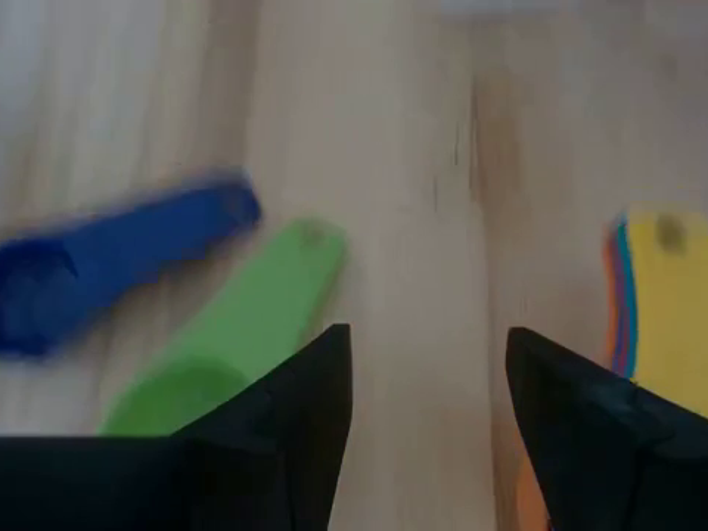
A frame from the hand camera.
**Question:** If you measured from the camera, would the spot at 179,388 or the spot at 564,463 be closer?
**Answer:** The spot at 564,463.

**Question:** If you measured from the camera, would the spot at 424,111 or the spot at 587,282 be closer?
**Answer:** The spot at 587,282.

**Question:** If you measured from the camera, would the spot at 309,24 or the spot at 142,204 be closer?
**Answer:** The spot at 142,204.

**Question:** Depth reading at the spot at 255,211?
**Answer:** 213 mm.

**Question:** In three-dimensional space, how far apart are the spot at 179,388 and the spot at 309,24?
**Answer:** 182 mm.

